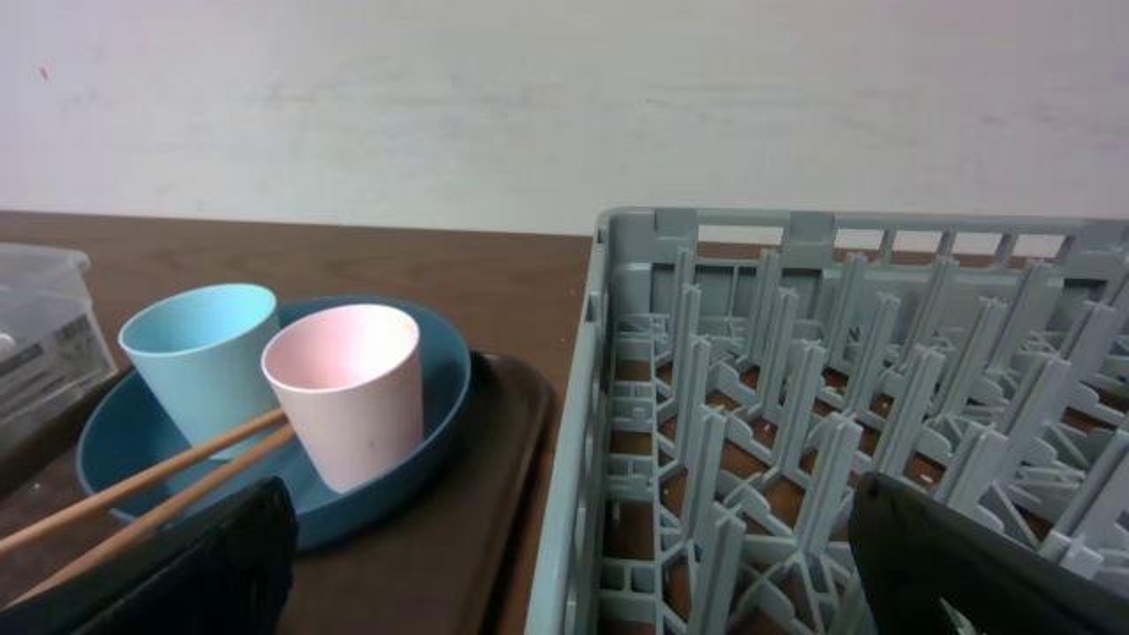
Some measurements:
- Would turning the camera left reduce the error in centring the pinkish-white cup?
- Yes
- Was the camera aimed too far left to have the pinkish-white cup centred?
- No
